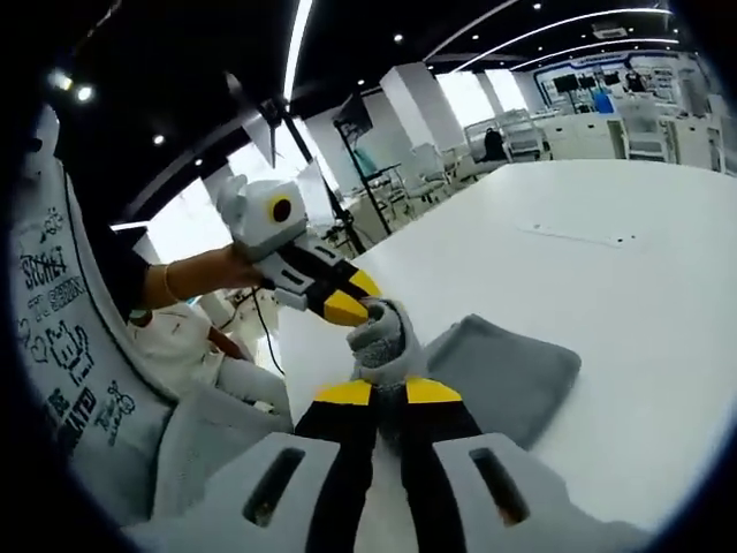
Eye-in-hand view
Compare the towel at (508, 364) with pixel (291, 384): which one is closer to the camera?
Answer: the towel at (508, 364)
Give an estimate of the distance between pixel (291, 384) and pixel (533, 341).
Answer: 40.9 cm
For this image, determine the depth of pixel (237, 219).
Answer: 20.3 cm
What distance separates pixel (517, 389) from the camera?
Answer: 21.0 cm
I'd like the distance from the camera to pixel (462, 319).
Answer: 33.9 cm
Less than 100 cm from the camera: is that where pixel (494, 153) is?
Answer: nope
